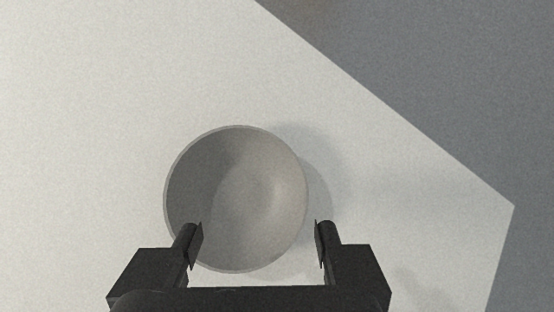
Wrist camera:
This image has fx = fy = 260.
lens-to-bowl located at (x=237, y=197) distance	29 cm
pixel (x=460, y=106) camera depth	146 cm
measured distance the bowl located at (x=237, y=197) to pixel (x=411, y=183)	25 cm
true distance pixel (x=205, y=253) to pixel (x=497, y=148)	188 cm
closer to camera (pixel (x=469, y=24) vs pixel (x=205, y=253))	pixel (x=205, y=253)
